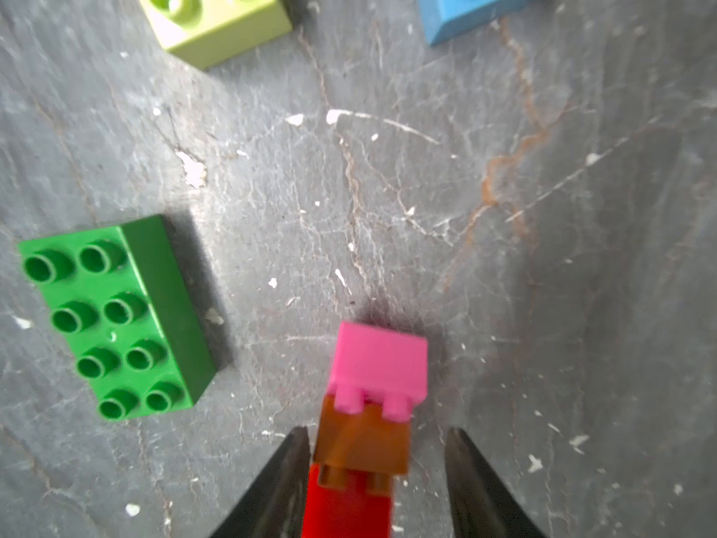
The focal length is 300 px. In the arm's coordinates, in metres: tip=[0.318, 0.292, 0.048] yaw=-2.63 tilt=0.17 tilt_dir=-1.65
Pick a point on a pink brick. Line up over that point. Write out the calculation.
Pink brick: at (381, 359)
Spot straight below the gripper: (383, 438)
Gap right in the image ≈ 0.001 m
Gap up in the image ≈ 0.020 m
Image right, in the arm's axes = (cos(yaw), sin(yaw)) = (cos(-2.63), sin(-2.63)) = (-0.872, -0.490)
Image up, in the arm's axes = (-sin(yaw), cos(yaw)) = (0.490, -0.872)
Move = gap right × image right + gap up × image up = 0.001 × (-0.872, -0.490) + 0.020 × (0.490, -0.872) = (0.009, -0.018) m
Goal = tip + move = (0.318, 0.292) + (0.009, -0.018) = (0.327, 0.274) m
Length of the move = √(0.009² + (-0.018)²) = 0.02012 m
Lined up to begin with (within 0.02 m)? 0.02012 ≥ 0.02, so no
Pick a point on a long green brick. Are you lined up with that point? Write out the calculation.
Long green brick: at (106, 277)
Spot straight below the gripper: (383, 438)
Gap right in the image ≈ -0.086 m
Gap up in the image ≈ 0.046 m
Image right, in the arm's axes = (cos(yaw), sin(yaw)) = (cos(-2.63), sin(-2.63)) = (-0.872, -0.490)
Image up, in the arm's axes = (-sin(yaw), cos(yaw)) = (0.490, -0.872)
Move = gap right × image right + gap up × image up = -0.086 × (-0.872, -0.490) + 0.046 × (0.490, -0.872) = (0.098, 0.002) m
Goal = tip + move = (0.318, 0.292) + (0.098, 0.002) = (0.416, 0.294) m
Length of the move = √(0.098² + 0.002²) = 0.098 m
Lined up (within 0.02 m)? 0.098 ≥ 0.02, so no
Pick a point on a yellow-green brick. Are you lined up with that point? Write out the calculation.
Yellow-green brick: at (205, 30)
Spot straight below the gripper: (383, 438)
Gap right in the image ≈ -0.044 m
Gap up in the image ≈ 0.107 m
Image right, in the arm's axes = (cos(yaw), sin(yaw)) = (cos(-2.63), sin(-2.63)) = (-0.872, -0.490)
Image up, in the arm's axes = (-sin(yaw), cos(yaw)) = (0.490, -0.872)
Move = gap right × image right + gap up × image up = -0.044 × (-0.872, -0.490) + 0.107 × (0.490, -0.872) = (0.091, -0.072) m
Goal = tip + move = (0.318, 0.292) + (0.091, -0.072) = (0.409, 0.220) m
Length of the move = √(0.091² + (-0.072)²) = 0.116 m
Lined up (within 0.02 m)? 0.116 ≥ 0.02, so no
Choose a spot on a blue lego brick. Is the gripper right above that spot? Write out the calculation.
Blue lego brick: at (464, 19)
Spot straight below the gripper: (383, 438)
Gap right in the image ≈ 0.024 m
Gap up in the image ≈ 0.114 m
Image right, in the arm's axes = (cos(yaw), sin(yaw)) = (cos(-2.63), sin(-2.63)) = (-0.872, -0.490)
Image up, in the arm's axes = (-sin(yaw), cos(yaw)) = (0.490, -0.872)
Move = gap right × image right + gap up × image up = 0.024 × (-0.872, -0.490) + 0.114 × (0.490, -0.872) = (0.035, -0.111) m
Goal = tip + move = (0.318, 0.292) + (0.035, -0.111) = (0.353, 0.181) m
Length of the move = √(0.035² + (-0.111)²) = 0.116 m
Lined up (within 0.02 m)? 0.116 ≥ 0.02, so no
